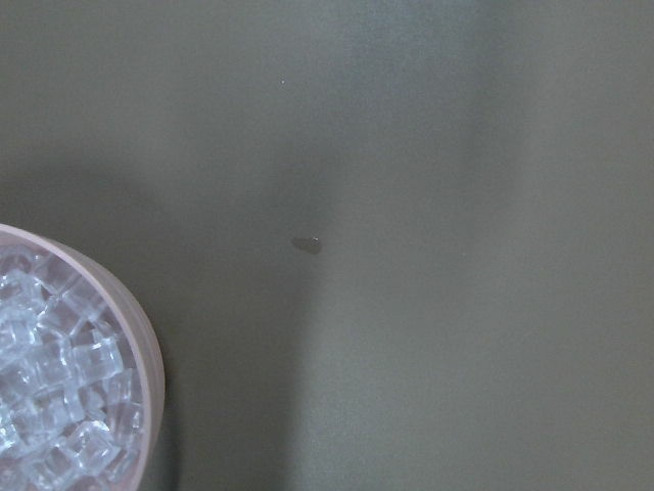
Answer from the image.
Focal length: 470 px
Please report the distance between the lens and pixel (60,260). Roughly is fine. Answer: roughly 0.28 meters
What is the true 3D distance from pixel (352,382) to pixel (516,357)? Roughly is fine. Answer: roughly 0.12 meters
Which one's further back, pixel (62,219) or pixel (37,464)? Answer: pixel (62,219)
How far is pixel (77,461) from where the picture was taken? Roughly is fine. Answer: roughly 0.29 meters
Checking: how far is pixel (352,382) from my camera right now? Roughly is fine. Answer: roughly 0.34 meters
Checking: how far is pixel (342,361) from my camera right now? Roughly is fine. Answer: roughly 0.34 meters
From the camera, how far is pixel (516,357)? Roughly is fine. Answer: roughly 0.33 meters
